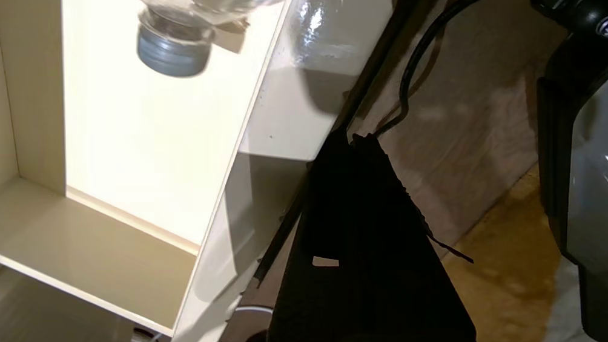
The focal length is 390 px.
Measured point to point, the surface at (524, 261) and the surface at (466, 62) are 0.340 m apart.
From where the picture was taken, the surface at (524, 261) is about 0.615 m away.
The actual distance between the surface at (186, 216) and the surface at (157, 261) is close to 0.047 m.
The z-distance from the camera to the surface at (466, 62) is 0.475 m.
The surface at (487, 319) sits 0.715 m from the camera.
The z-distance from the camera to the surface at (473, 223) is 0.600 m.
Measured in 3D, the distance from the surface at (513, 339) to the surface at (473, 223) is 0.300 m.
